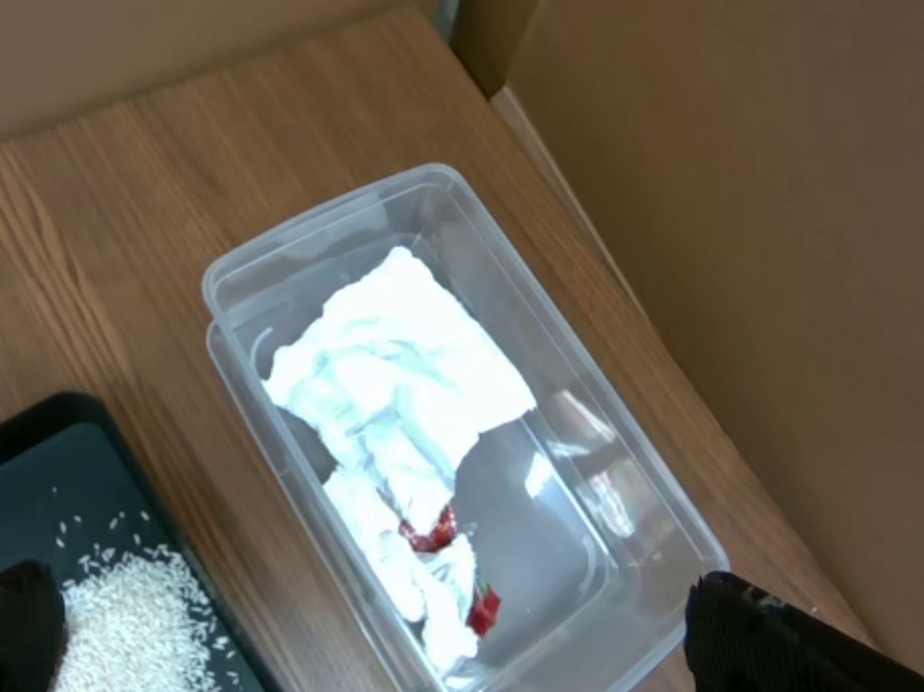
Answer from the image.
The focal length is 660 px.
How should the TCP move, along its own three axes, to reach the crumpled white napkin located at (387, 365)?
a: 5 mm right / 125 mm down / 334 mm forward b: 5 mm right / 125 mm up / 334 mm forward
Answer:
a
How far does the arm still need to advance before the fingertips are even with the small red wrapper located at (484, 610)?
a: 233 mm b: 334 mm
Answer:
a
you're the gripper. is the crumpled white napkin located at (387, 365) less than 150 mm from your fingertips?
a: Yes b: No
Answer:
b
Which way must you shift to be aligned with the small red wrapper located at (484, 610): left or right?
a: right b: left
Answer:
a
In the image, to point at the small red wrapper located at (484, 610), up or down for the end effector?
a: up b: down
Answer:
b
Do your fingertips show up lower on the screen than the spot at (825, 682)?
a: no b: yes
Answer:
a
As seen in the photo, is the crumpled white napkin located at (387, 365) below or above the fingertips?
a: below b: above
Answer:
b
